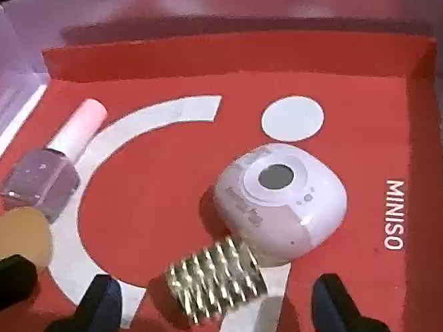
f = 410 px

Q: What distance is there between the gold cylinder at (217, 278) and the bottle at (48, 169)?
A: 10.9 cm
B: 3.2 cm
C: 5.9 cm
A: A
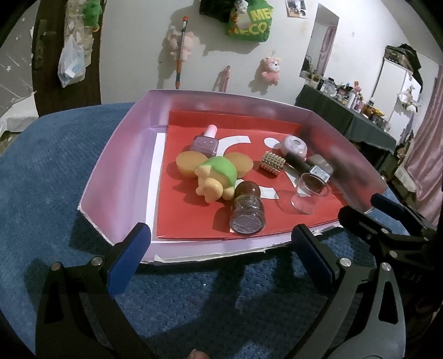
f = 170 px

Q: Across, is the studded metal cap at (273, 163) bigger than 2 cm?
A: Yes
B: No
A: A
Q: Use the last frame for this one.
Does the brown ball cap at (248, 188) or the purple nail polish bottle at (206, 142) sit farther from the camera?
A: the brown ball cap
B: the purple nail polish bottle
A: B
